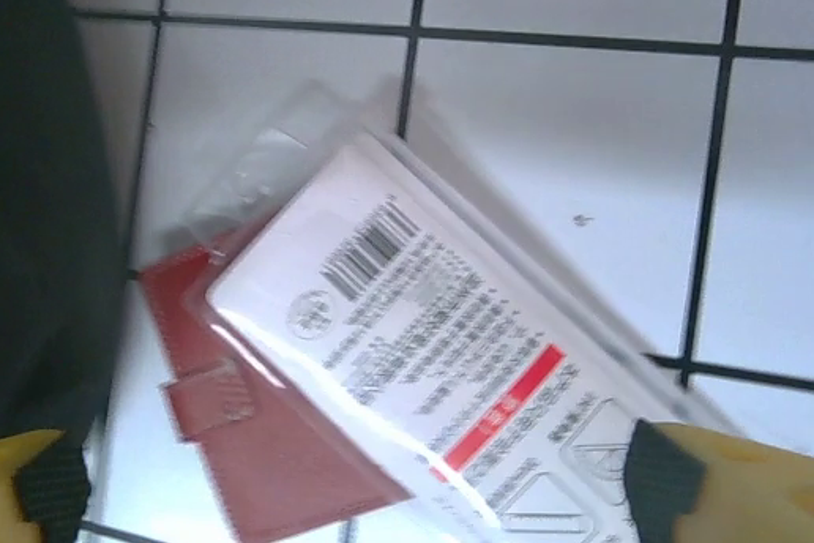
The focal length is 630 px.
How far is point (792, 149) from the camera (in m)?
0.190
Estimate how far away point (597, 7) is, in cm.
20.4
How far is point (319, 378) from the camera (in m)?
0.197
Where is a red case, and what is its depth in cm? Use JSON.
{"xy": [289, 475], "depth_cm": 20.9}
